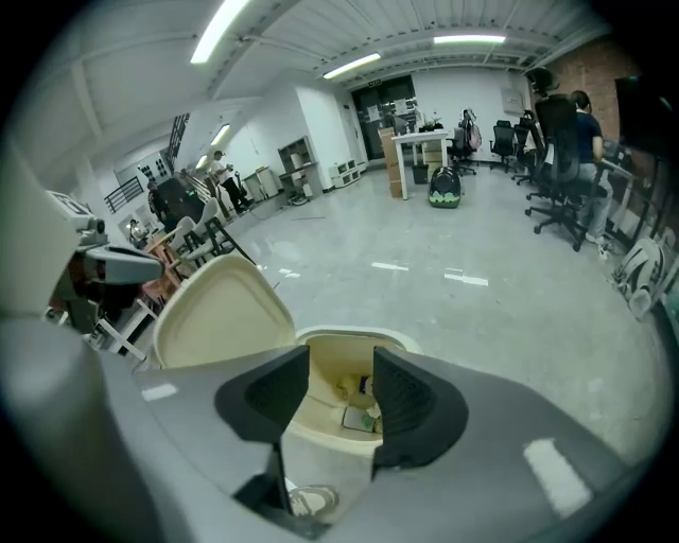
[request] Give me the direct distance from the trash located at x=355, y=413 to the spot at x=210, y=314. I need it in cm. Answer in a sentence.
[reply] Measured point to point, the trash located at x=355, y=413 and the spot at x=210, y=314 are 56.5 centimetres apart.
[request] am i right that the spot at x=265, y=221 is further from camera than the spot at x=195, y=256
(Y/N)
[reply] Y
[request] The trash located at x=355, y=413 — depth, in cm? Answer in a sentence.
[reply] The trash located at x=355, y=413 lies at roughly 44.4 centimetres from the camera.
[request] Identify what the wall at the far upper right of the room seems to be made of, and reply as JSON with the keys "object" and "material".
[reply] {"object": "wall at the upper right", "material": "brick"}
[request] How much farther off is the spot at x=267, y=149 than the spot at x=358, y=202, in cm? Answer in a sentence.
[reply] Compared with the spot at x=358, y=202, the spot at x=267, y=149 is farther from the lens by 99.8 centimetres.
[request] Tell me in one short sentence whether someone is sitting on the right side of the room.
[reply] Yes, a person in a dark top is sitting on the right.
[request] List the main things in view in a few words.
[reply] Gripper, open bin, office chairs, people, white table, backpacks, ceiling lights
